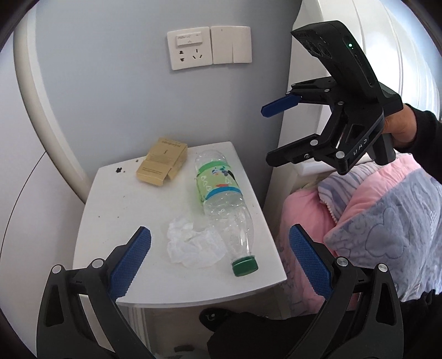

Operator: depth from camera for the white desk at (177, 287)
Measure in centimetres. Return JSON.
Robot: {"value_cm": 21.1}
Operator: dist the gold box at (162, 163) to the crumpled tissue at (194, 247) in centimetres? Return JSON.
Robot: {"value_cm": 19.4}
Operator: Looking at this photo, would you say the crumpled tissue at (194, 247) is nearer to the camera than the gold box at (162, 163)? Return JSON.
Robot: {"value": true}
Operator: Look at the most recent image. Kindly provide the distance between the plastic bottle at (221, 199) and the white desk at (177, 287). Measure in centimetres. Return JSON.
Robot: {"value_cm": 15.1}
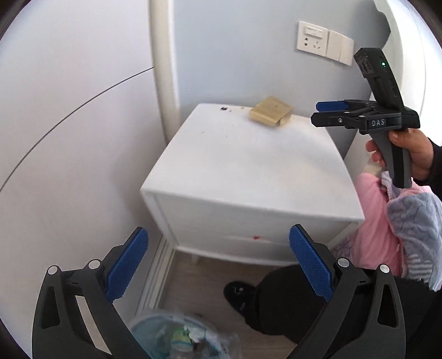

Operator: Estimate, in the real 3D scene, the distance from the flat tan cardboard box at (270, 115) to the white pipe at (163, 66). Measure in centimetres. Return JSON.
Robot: {"value_cm": 32.1}
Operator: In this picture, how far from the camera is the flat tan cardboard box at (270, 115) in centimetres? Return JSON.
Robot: {"value_cm": 39.4}
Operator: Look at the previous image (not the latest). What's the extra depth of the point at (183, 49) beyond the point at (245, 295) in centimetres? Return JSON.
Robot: {"value_cm": 4.3}
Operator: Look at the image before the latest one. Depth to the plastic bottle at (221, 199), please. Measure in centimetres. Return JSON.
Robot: {"value_cm": 24.9}
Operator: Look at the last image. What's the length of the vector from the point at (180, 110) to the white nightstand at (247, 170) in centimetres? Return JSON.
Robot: {"value_cm": 34.7}
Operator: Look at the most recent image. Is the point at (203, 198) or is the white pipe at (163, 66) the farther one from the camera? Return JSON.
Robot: {"value": "white pipe at (163, 66)"}
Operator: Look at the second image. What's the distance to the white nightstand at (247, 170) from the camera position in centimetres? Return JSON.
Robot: {"value_cm": 30.1}
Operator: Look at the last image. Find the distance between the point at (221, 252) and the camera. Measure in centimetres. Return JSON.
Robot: {"value_cm": 42.0}
